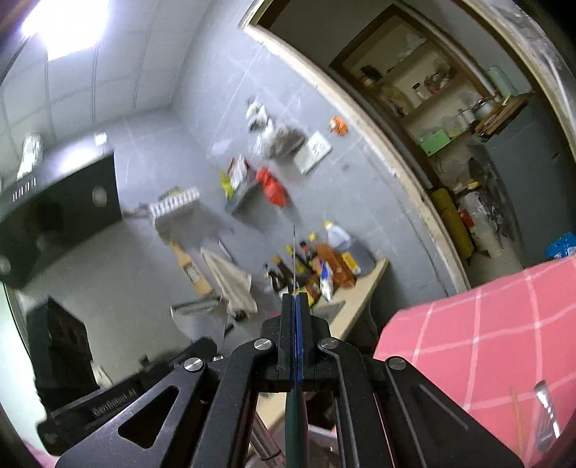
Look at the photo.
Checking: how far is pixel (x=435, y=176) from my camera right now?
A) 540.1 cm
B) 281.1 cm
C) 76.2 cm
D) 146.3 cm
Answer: D
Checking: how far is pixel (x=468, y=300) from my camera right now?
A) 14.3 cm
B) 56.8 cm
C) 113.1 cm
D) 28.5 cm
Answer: D
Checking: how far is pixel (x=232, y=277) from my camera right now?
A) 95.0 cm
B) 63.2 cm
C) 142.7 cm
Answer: A
